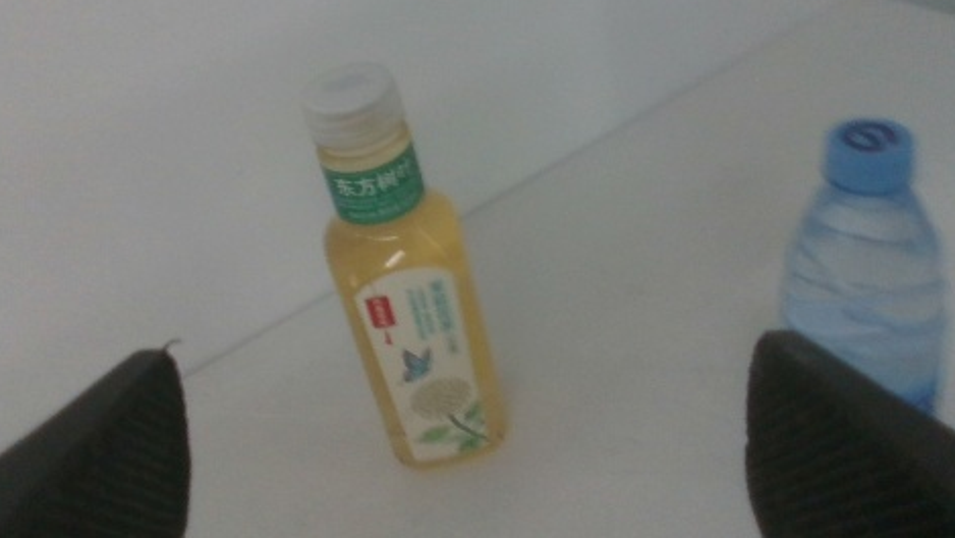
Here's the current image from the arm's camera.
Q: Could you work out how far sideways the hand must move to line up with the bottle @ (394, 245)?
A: Left 0.9 in
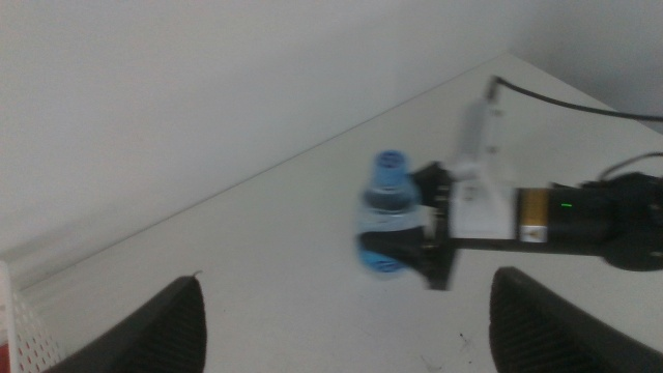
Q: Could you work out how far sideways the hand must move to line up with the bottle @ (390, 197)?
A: Right 2.0 in
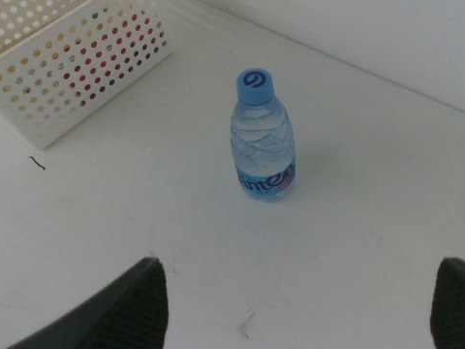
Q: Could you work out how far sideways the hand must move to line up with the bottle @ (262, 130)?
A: Left 0.8 in
